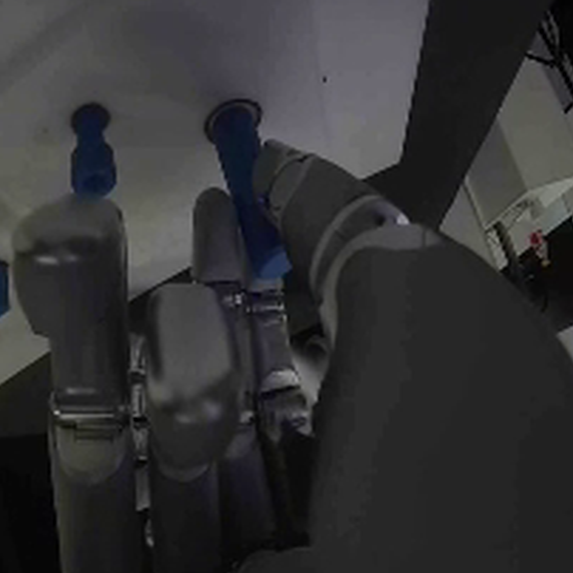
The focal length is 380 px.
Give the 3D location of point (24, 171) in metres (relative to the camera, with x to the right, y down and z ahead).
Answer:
(-0.090, -0.032, 0.113)

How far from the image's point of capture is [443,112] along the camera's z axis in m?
0.199

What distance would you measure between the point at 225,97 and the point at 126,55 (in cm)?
3.9

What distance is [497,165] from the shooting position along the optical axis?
4.209 feet

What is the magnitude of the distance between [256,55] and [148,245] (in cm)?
10.9

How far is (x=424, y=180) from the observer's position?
276mm

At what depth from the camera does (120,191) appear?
0.146 m

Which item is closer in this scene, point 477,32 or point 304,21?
point 304,21

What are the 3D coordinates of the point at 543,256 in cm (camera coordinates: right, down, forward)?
(105.5, -11.4, 134.0)

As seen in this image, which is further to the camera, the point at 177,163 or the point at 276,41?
the point at 177,163

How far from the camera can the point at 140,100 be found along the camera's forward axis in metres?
0.111

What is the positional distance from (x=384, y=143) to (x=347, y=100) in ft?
0.172

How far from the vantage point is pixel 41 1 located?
0.076m

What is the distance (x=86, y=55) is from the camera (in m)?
0.090

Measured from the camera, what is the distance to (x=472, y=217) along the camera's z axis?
1.411 meters

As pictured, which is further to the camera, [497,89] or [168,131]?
[497,89]

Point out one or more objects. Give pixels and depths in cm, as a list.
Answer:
- blue peg [239, 146]: 12.4 cm

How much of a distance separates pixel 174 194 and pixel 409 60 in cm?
11.3
